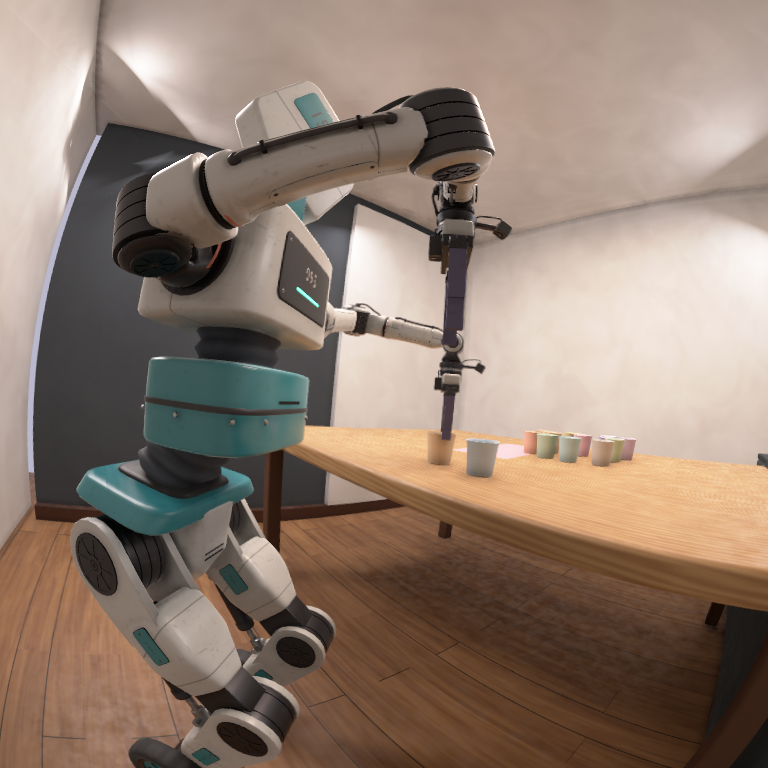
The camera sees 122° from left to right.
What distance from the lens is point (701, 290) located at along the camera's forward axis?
1712 mm

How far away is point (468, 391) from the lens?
131.52 inches

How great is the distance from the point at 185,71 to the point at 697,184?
3266 millimetres

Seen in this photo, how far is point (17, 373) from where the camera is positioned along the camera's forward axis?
1264 mm

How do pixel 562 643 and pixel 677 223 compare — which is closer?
pixel 562 643

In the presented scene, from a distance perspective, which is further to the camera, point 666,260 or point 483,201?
point 483,201

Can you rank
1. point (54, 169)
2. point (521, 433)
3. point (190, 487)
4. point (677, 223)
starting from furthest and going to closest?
point (521, 433), point (677, 223), point (54, 169), point (190, 487)

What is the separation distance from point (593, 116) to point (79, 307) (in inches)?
122.41

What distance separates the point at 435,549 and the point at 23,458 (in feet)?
8.742

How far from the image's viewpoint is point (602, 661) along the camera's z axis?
35.10 inches

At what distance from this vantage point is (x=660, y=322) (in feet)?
6.458

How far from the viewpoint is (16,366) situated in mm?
1242

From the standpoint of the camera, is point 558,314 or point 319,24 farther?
point 558,314

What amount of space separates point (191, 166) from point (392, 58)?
172.9cm

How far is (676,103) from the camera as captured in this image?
1018mm

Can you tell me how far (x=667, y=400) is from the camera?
190.2 cm

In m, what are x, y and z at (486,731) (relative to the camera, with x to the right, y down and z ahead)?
(0.289, 0.979, 0.653)

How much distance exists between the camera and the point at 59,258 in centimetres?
143.1

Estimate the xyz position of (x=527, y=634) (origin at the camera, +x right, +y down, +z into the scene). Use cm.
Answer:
(58.8, 102.6, 115.3)

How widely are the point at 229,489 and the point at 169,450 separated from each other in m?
0.134

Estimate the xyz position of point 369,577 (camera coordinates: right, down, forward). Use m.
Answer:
(-0.074, 0.987, 1.664)

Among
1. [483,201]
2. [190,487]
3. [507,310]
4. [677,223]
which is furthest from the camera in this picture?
[507,310]

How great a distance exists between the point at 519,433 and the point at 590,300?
122.9 cm
